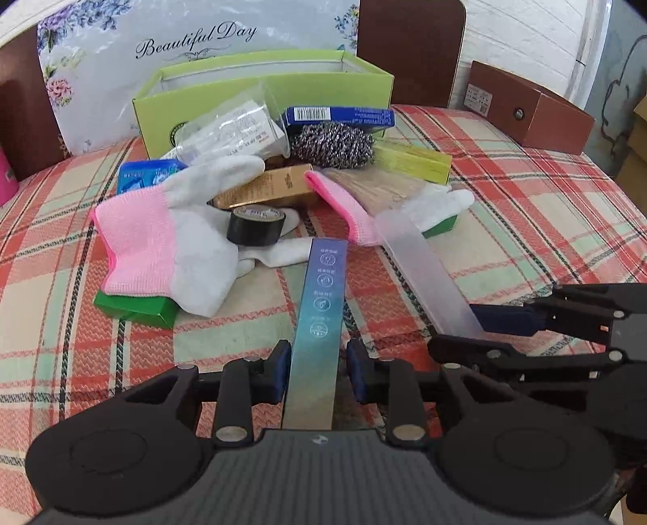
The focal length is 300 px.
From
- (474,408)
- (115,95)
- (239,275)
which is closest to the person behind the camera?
(474,408)

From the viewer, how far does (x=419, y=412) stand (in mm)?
68

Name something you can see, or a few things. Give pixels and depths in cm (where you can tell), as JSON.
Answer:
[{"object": "brown box", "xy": [529, 109], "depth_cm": 35.8}, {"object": "open green box", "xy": [269, 82], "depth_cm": 25.0}, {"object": "long teal-purple box", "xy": [321, 307], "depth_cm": 14.6}, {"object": "steel scourer", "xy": [331, 143], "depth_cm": 24.0}, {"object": "clear cup", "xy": [234, 129]}]

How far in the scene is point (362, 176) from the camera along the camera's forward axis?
248 mm

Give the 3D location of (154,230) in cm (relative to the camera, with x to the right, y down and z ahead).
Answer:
(-10.4, -2.7, 16.9)

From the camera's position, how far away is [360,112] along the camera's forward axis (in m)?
0.260

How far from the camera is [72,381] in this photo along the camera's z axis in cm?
14.1

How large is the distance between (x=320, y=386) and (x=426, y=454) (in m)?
0.071

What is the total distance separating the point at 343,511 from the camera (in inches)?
1.51

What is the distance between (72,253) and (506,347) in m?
0.338

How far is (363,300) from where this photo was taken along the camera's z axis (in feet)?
0.656

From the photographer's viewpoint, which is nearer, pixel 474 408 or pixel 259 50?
pixel 474 408

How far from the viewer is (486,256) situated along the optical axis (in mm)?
240

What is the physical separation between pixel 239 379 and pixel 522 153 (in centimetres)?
53.5

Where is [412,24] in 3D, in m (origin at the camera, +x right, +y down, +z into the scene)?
(0.154, -0.412, 0.351)

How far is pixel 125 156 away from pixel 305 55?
0.291 metres

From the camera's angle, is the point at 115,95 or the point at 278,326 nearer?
the point at 278,326

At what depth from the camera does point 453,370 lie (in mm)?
92
